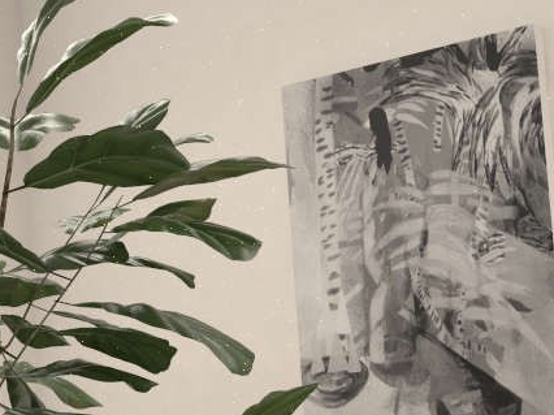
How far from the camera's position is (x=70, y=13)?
151 inches

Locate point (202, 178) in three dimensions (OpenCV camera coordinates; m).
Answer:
(-0.05, -0.02, 0.72)

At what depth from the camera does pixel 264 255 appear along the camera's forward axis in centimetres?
331

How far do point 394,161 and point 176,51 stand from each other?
878 mm

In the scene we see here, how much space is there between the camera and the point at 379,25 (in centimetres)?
316

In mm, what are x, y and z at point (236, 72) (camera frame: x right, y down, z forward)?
(-122, -395, 3418)

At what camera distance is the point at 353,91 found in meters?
3.13

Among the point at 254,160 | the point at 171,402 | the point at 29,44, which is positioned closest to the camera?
the point at 254,160

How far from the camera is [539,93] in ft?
9.31

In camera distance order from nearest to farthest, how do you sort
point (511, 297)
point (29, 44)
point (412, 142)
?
point (29, 44)
point (511, 297)
point (412, 142)

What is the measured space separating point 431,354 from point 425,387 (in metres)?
0.08

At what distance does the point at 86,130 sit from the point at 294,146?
33.6 inches

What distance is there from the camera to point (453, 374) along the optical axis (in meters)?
2.89

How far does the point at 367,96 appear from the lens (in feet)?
10.2

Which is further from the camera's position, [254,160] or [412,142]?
[412,142]

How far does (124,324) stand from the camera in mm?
3584

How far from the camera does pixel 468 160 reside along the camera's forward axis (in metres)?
2.92

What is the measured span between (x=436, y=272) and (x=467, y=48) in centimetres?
56

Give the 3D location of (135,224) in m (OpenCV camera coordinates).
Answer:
(-0.08, 0.01, 0.66)

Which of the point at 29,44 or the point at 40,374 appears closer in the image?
the point at 40,374

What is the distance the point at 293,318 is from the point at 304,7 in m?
0.87

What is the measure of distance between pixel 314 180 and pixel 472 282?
54 centimetres
